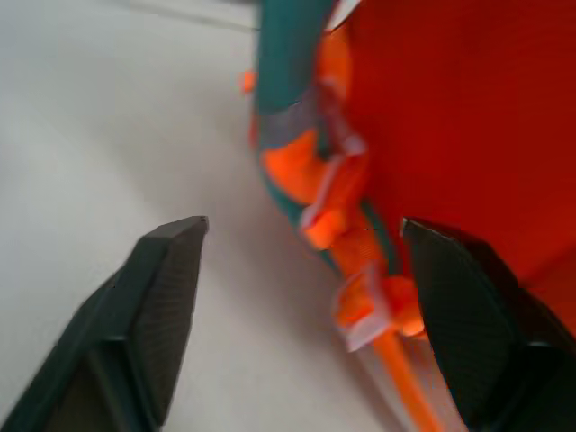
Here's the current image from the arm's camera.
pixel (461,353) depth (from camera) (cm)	7.1
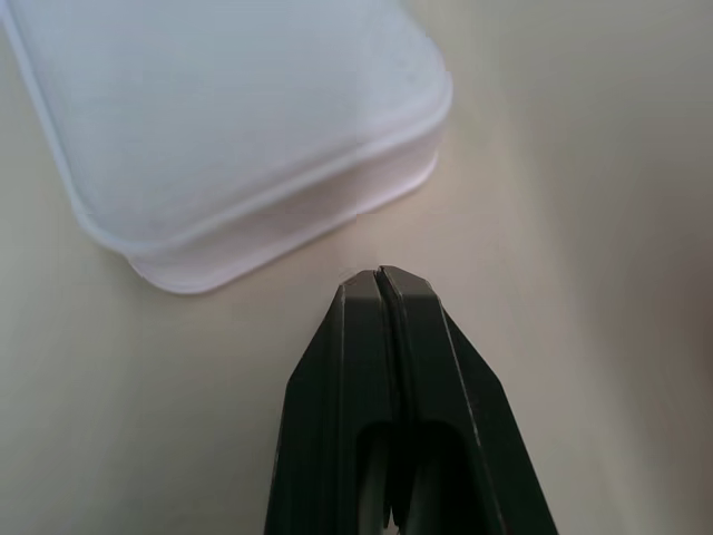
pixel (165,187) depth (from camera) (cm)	8.5
